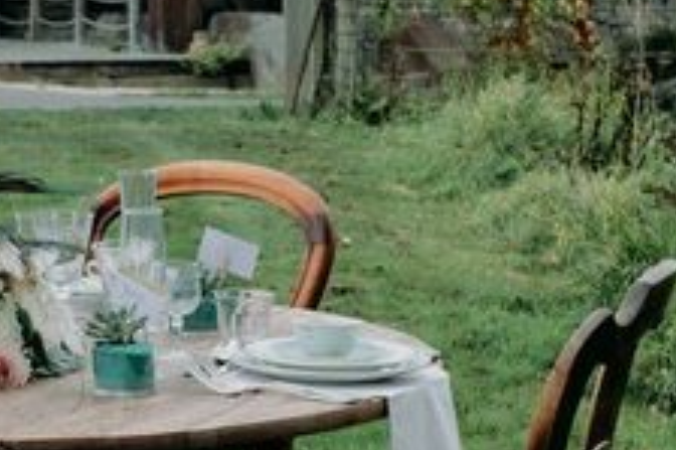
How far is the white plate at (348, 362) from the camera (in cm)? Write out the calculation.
Opposite edges: (233, 357), (435, 356)
True span ≈ 36.5 cm
Span in pixels = sqrt((435 - 233)^2 + (357 - 356)^2) = 202 px
Focal length ≈ 2440 px
Distance = focal length * true span / span in pixels = 2440 * 36.5 / 202 = 440.9 cm
